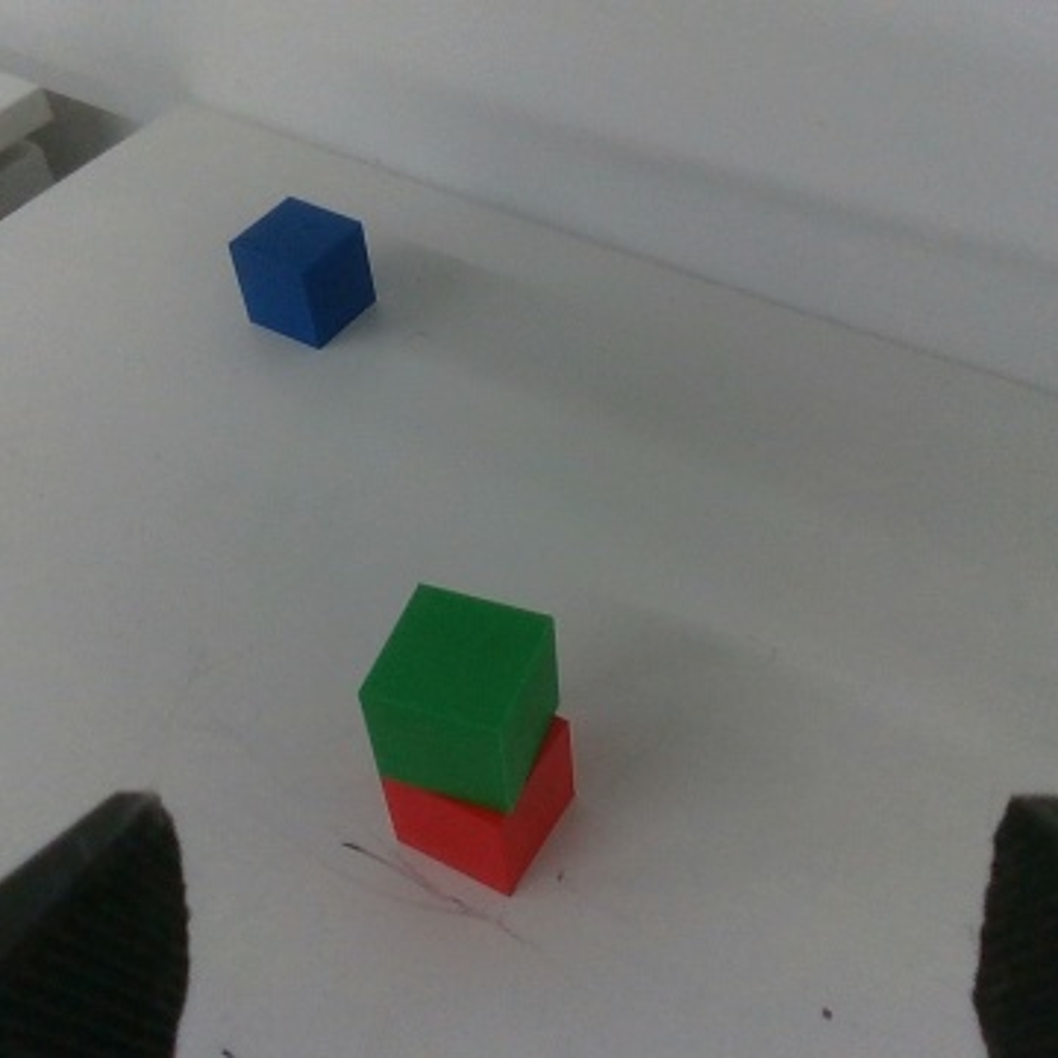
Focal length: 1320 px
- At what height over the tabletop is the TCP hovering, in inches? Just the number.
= 13.0
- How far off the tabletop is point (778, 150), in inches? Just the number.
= 3.3
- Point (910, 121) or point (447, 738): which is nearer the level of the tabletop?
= point (447, 738)
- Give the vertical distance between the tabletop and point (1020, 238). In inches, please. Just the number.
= 2.8
